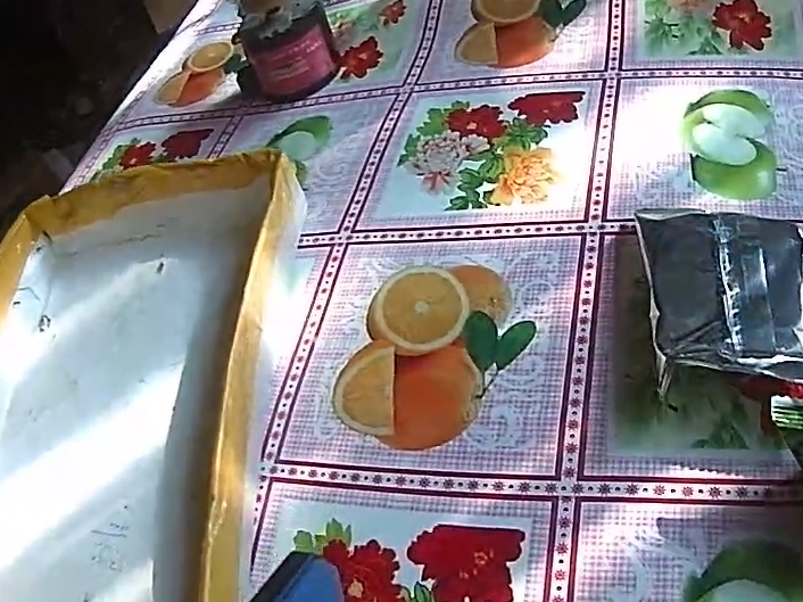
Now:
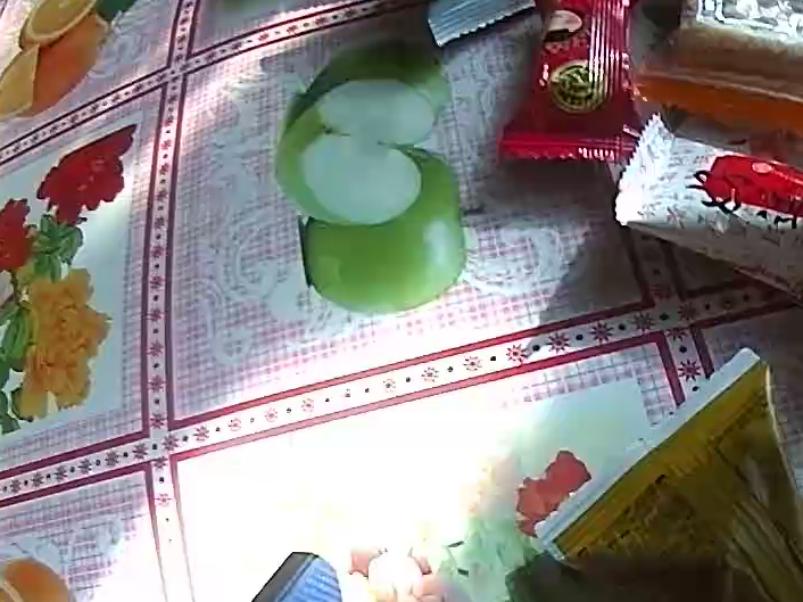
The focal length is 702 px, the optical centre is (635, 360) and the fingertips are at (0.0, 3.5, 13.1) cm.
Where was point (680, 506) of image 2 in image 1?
out of view
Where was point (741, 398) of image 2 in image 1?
out of view
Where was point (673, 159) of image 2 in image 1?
out of view
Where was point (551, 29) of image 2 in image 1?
out of view
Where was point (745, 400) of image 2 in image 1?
out of view
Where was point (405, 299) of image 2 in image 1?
out of view
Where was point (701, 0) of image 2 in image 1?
out of view
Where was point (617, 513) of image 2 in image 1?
out of view
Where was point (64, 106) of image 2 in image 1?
[435, 459]
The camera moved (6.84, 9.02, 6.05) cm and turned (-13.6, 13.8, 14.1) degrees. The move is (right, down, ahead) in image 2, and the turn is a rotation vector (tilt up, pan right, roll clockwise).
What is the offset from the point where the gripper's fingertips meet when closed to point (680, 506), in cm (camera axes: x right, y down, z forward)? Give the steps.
Same point in image 1: out of view, so can't triangulate
Depth ≈ 12.4 cm
Right of the camera = (x − centre x) × depth / focal length = (680 − 635) × 12.4 / 702 = 0.8 cm
Down from the camera = (y − centre y) × depth / focal length = (506 − 360) × 12.4 / 702 = 2.6 cm
From the fingertips = (right, down, depth) − fingertips = (0.8, 2.6, 12.4) − (0.0, 3.5, 13.1) = (0.8, -0.9, -0.7) cm
Would closing now pinch that exact spot? yes
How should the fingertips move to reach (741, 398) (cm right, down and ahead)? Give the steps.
Same point in image 1: out of view, so can't triangulate
Depth ≈ 12.4 cm
Right of the camera = (x − centre x) × depth / focal length = (741 − 635) × 12.4 / 702 = 1.9 cm
Down from the camera = (y − centre y) × depth / focal length = (398 − 360) × 12.4 / 702 = 0.7 cm
From the fingertips = (right, down, depth) − fingertips = (1.9, 0.7, 12.4) − (0.0, 3.5, 13.1) = (1.9, -2.8, -0.7) cm
Would closing now pinch that exact spot? no
